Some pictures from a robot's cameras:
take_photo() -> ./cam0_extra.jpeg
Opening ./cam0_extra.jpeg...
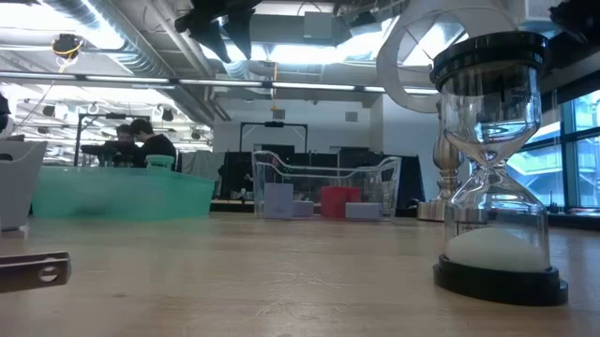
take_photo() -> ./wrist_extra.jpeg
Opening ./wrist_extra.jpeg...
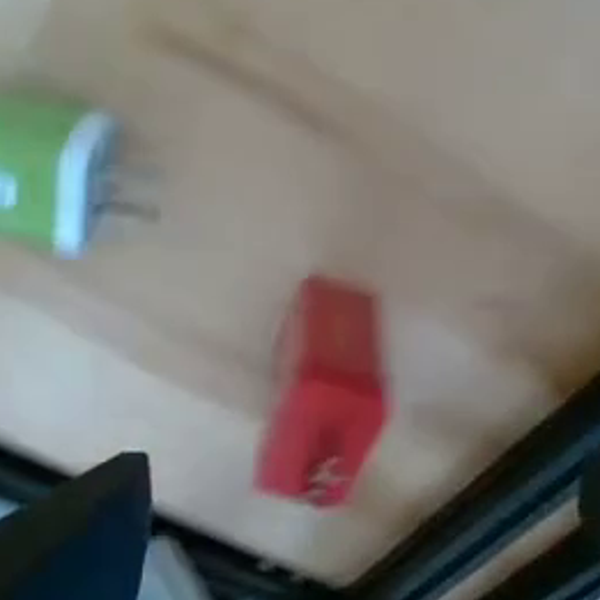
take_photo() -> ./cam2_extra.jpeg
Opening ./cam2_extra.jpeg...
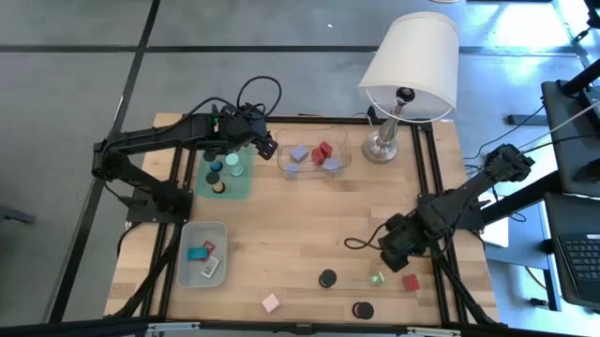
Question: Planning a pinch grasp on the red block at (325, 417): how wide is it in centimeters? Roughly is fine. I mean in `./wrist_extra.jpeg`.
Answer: 3 cm

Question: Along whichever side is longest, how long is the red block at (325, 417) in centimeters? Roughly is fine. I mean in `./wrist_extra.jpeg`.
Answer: 7 cm

